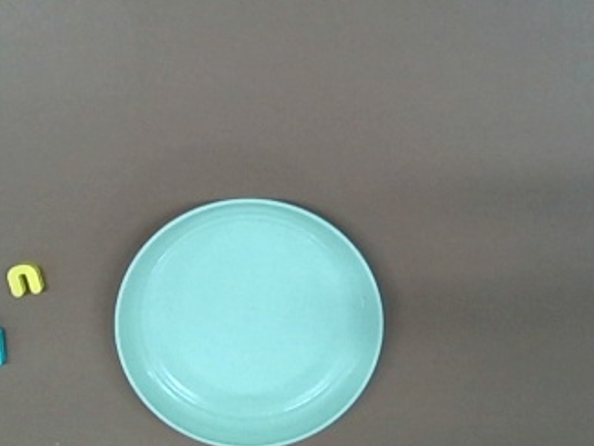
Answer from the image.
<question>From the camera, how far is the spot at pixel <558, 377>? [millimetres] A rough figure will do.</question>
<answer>572 mm.</answer>
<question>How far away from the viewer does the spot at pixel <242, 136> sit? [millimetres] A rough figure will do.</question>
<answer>513 mm.</answer>
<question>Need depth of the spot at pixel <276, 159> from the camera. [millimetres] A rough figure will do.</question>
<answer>518 mm.</answer>
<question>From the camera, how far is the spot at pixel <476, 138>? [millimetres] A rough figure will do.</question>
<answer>524 mm.</answer>
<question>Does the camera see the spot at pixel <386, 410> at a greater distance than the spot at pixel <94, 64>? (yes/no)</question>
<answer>Yes.</answer>
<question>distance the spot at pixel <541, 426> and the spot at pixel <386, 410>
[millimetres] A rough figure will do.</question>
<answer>127 mm.</answer>
